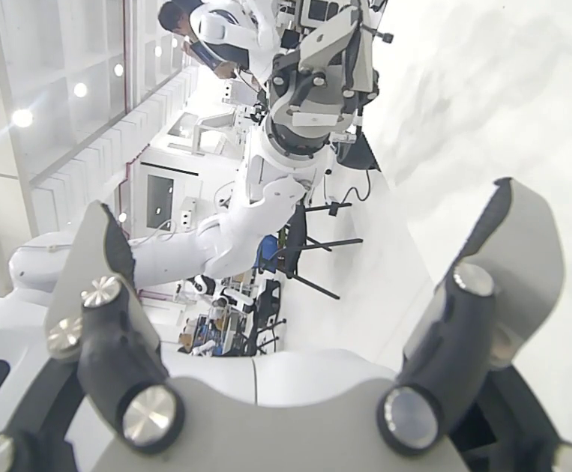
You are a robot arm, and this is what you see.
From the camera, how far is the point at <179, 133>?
That's 548.2 centimeters.

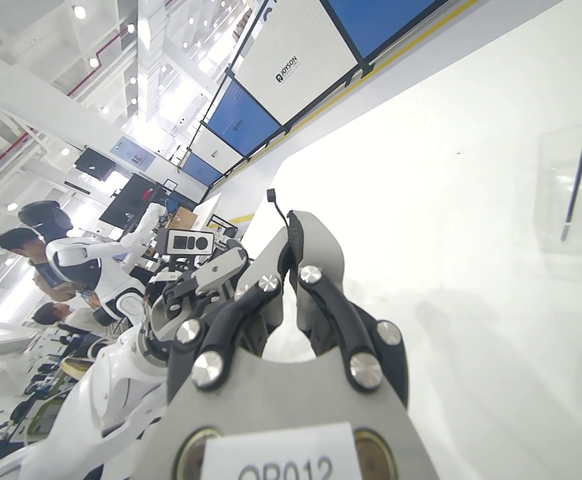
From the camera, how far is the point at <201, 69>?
That's 423.0 centimeters.

